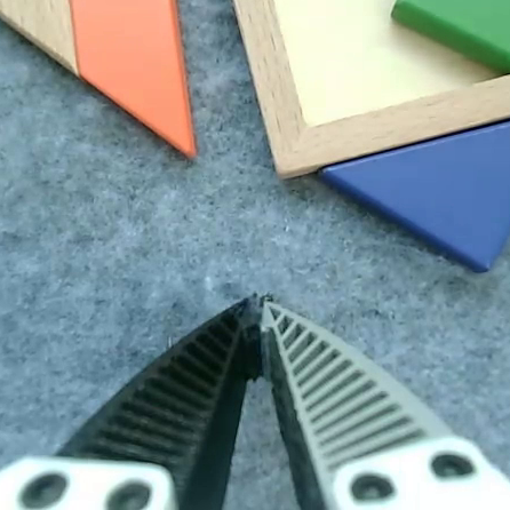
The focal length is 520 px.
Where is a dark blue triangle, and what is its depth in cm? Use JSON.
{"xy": [461, 190], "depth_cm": 12.3}
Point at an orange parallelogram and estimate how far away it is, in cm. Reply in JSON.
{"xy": [130, 57], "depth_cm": 12.8}
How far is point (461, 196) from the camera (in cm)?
12.3
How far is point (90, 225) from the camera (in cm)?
13.4
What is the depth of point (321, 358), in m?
0.10
